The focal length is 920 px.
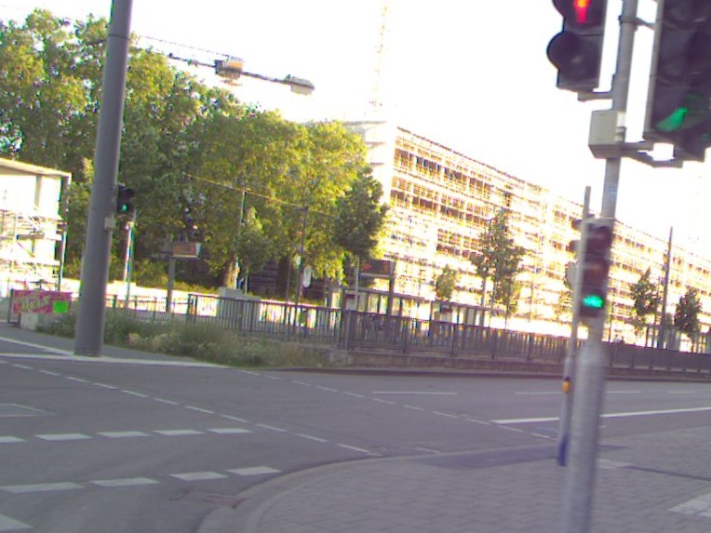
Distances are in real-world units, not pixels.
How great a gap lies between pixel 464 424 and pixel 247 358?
27.5 feet

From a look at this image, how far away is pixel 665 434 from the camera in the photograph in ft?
55.0

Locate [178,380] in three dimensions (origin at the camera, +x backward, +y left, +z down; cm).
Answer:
(-1638, 293, 191)

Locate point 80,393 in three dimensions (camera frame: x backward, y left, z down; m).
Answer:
(-13.28, 3.63, 1.69)

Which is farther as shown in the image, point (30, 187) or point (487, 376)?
point (30, 187)

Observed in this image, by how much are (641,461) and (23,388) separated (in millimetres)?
8346

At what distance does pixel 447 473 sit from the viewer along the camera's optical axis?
9.66 m

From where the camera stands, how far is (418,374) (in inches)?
982

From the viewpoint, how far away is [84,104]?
240ft

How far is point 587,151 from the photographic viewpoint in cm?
455

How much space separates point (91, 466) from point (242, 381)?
900 centimetres

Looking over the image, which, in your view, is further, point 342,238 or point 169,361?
point 342,238

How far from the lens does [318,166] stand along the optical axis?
80739mm

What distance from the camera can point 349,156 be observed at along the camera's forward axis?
267 ft

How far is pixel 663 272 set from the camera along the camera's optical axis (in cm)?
6238

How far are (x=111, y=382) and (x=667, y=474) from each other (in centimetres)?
881

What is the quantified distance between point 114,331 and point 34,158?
168 ft

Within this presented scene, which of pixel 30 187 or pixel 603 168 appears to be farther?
pixel 30 187

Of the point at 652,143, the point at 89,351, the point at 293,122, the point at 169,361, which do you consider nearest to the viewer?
the point at 652,143

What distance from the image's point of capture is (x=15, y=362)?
1659 cm

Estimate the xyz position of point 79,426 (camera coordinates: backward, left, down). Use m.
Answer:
(-10.43, 2.88, 1.67)

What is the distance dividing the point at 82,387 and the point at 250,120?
2734 inches

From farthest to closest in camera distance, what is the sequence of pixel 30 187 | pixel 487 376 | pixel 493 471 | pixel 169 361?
1. pixel 30 187
2. pixel 487 376
3. pixel 169 361
4. pixel 493 471
